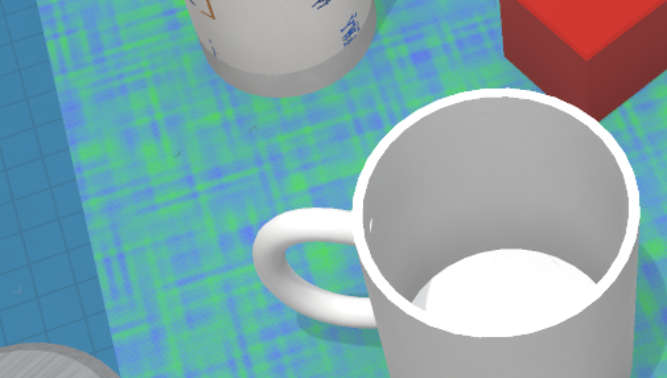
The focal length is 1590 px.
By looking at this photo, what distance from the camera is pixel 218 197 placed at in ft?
1.867

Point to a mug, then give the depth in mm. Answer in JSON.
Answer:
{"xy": [486, 254], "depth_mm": 537}

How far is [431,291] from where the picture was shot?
20.99 inches

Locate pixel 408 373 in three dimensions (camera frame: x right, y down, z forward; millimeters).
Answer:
(22, 55, 470)

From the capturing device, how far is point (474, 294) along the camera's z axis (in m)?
0.530

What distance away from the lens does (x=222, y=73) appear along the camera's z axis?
1.938 ft

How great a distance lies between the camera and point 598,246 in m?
0.502

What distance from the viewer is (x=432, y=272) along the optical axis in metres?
0.533

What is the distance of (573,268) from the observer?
530mm

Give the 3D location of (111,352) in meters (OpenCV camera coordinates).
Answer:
(-0.075, 0.056, 0.544)

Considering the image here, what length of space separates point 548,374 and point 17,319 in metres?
0.203

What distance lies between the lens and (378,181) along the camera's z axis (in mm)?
460

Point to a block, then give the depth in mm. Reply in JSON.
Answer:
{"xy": [592, 19], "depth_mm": 531}
